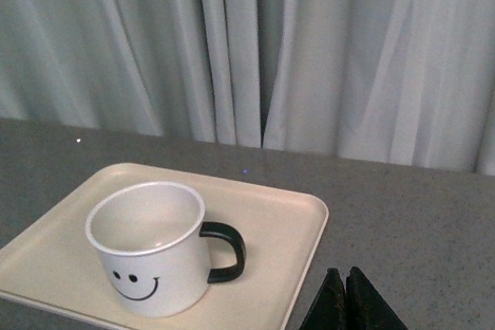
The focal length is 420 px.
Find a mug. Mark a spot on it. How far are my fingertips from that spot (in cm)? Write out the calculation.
Where the fingertips would meet: pixel (343, 280), depth ≈ 10.0 cm
Mug: pixel (147, 228), depth ≈ 39.3 cm
Forward = object depth - fingertip depth = 39.3 - 10.0 = 29.3 cm
Right of the fingertips ≈ -16.1 cm
Down from the fingertips ≈ 1.8 cm
Total distance = √(forward² + right² + down²) = √(29.3² + (-16.1)² + 1.8²) = 33.5 cm
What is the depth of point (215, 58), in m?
0.53
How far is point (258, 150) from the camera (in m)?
0.61
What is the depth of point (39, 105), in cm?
68.1
